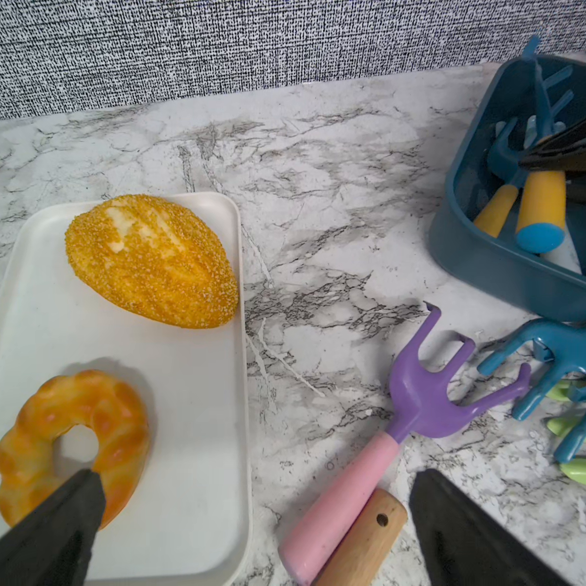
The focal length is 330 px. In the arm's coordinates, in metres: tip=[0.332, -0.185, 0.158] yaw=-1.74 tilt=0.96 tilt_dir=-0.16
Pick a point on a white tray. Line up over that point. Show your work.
White tray: pixel (201, 481)
Where the gripper would land: (254, 483)
Gap right in the image ≈ -0.037 m
Gap up in the image ≈ 0.001 m
Image right, in the arm's axes = (cos(yaw), sin(yaw)) = (cos(-1.74), sin(-1.74)) = (-0.168, -0.986)
Image up, in the arm's axes = (-sin(yaw), cos(yaw)) = (0.986, -0.168)
Move = gap right × image right + gap up × image up = -0.037 × (-0.168, -0.986) + 0.001 × (0.986, -0.168) = (0.007, 0.036) m
Target = tip + move = (0.332, -0.185) + (0.007, 0.036) = (0.339, -0.149) m
Length of the move = √(0.007² + 0.036²) = 0.037 m
Lined up already (within 0.02 m)? 0.037 ≥ 0.02, so no
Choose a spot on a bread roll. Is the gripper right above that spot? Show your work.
Bread roll: pixel (152, 261)
Where the gripper would land: (254, 483)
Gap right in the image ≈ -0.074 m
Gap up in the image ≈ 0.138 m
Image right, in the arm's axes = (cos(yaw), sin(yaw)) = (cos(-1.74), sin(-1.74)) = (-0.168, -0.986)
Image up, in the arm's axes = (-sin(yaw), cos(yaw)) = (0.986, -0.168)
Move = gap right × image right + gap up × image up = -0.074 × (-0.168, -0.986) + 0.138 × (0.986, -0.168) = (0.149, 0.050) m
Target = tip + move = (0.332, -0.185) + (0.149, 0.050) = (0.481, -0.135) m
Length of the move = √(0.149² + 0.050²) = 0.157 m
Lined up (within 0.02 m)? 0.157 ≥ 0.02, so no
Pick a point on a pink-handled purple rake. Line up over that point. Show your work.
Pink-handled purple rake: pixel (425, 390)
Where the gripper would land: (254, 483)
Gap right in the image ≈ 0.121 m
Gap up in the image ≈ 0.053 m
Image right, in the arm's axes = (cos(yaw), sin(yaw)) = (cos(-1.74), sin(-1.74)) = (-0.168, -0.986)
Image up, in the arm's axes = (-sin(yaw), cos(yaw)) = (0.986, -0.168)
Move = gap right × image right + gap up × image up = 0.121 × (-0.168, -0.986) + 0.053 × (0.986, -0.168) = (0.032, -0.128) m
Target = tip + move = (0.332, -0.185) + (0.032, -0.128) = (0.364, -0.313) m
Length of the move = √(0.032² + (-0.128)²) = 0.132 m
Lined up already (within 0.02 m)? 0.132 ≥ 0.02, so no
